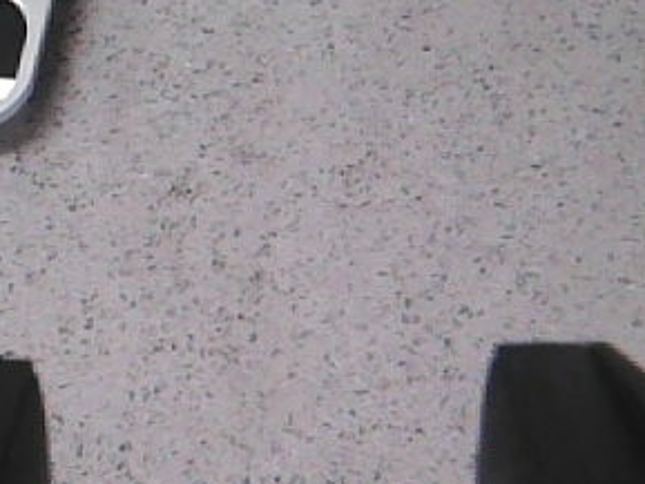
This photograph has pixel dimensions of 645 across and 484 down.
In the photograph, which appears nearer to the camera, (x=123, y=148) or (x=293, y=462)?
(x=293, y=462)

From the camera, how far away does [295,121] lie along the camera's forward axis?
0.331 m

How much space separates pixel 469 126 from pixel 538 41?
4.2 centimetres

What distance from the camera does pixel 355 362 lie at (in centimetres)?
29.4

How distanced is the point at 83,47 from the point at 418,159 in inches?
4.36

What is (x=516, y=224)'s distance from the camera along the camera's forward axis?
1.046 feet

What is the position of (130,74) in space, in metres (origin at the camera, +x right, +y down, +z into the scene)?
(-0.060, -0.052, 0.336)

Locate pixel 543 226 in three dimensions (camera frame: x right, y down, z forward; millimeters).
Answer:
(62, -5, 319)

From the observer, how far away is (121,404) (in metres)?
0.284

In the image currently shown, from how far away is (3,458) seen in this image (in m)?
0.094

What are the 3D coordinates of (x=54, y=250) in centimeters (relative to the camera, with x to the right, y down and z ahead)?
(-7.5, 0.3, 30.4)

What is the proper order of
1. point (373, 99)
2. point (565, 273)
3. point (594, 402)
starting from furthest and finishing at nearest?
point (373, 99), point (565, 273), point (594, 402)

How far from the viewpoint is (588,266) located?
0.313 meters

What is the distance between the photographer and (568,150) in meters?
0.332

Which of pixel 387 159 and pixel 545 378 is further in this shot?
pixel 387 159

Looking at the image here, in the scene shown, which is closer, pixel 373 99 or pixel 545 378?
pixel 545 378

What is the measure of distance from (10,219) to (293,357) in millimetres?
90

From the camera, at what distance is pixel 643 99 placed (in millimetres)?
344

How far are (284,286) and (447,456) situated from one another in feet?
0.200

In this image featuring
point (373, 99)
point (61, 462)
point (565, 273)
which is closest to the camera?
point (61, 462)

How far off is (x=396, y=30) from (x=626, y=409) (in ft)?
0.870

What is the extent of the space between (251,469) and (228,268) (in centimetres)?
5.6

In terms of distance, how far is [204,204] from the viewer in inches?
12.39
